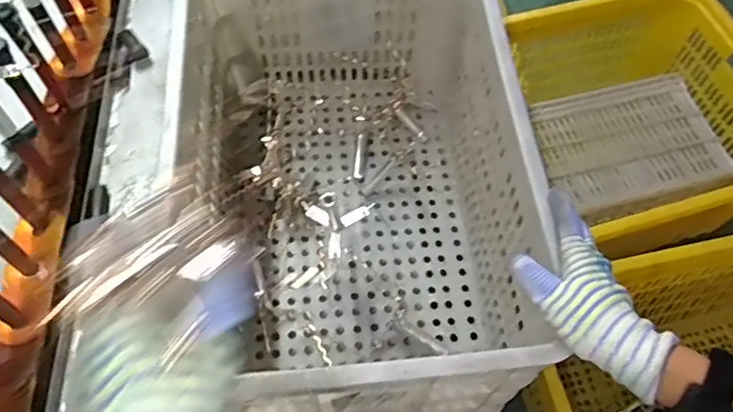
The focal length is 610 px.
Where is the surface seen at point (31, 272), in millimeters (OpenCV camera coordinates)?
(-323, 63, 612)

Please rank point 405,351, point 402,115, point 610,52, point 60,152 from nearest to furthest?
point 60,152 → point 405,351 → point 402,115 → point 610,52

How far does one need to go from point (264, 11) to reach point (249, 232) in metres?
0.298

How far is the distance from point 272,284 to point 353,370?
337 mm

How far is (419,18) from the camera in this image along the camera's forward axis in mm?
842

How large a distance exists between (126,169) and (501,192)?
42.0 centimetres

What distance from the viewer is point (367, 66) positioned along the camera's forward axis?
3.007 feet

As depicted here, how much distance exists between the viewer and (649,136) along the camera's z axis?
127.9cm

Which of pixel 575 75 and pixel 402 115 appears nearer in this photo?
pixel 402 115

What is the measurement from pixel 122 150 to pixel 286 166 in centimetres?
23.5

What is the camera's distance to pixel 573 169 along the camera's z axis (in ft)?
4.172

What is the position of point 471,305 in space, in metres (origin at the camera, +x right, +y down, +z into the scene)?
(0.137, 0.128, 0.792)

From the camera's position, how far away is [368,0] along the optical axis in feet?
2.723

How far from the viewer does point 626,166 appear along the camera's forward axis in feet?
4.176

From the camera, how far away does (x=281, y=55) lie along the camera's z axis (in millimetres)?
879

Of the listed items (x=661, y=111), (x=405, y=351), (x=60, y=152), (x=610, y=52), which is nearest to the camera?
(x=60, y=152)

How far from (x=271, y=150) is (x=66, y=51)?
268mm

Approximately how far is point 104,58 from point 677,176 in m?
1.083

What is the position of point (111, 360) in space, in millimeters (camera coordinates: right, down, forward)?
(-119, 72, 298)

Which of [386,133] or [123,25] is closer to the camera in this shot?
[123,25]

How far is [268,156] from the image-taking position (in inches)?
32.55

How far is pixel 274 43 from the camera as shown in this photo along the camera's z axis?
33.98 inches
